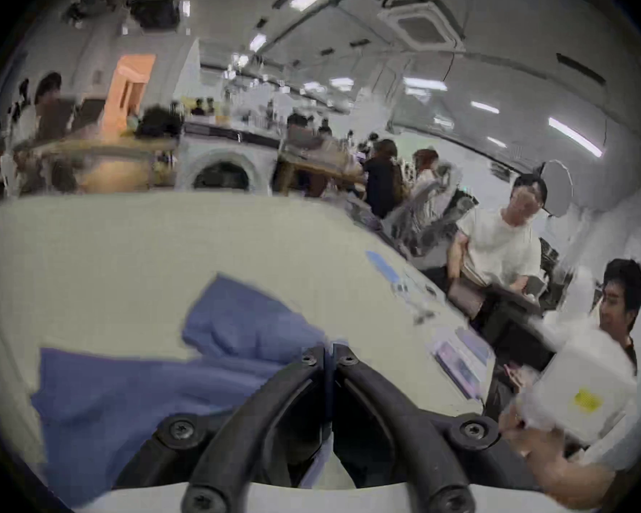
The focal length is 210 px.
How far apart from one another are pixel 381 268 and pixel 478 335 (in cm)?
41.4

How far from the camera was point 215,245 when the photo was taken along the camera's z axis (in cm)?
43.4

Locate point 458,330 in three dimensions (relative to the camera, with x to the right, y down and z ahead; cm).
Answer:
(41.7, 22.5, 50.4)

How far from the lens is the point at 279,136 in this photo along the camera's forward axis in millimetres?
1064

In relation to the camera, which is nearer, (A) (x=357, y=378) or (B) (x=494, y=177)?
(A) (x=357, y=378)

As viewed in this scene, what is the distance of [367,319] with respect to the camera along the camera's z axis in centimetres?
42.0

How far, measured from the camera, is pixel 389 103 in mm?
4993

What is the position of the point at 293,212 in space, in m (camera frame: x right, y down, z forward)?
(-0.102, -0.168, 0.771)

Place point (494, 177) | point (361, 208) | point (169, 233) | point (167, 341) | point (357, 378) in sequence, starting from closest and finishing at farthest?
point (357, 378), point (167, 341), point (169, 233), point (361, 208), point (494, 177)

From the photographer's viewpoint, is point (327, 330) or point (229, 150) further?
point (229, 150)

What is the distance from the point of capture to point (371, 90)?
186.00 inches

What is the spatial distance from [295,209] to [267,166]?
54.8 centimetres

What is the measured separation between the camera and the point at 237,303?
315 millimetres

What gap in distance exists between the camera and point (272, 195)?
0.856 meters

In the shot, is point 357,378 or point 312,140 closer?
point 357,378

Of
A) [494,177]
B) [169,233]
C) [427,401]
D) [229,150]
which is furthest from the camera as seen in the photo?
[494,177]

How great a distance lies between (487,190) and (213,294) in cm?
543.9

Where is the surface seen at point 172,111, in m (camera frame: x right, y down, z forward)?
(-0.716, -0.692, 0.653)

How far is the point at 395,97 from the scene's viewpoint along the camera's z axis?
4.884m

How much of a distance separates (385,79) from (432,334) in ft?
23.372

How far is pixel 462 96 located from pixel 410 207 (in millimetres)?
5299

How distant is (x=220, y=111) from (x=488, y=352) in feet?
5.350

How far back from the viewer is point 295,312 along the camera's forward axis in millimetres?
362
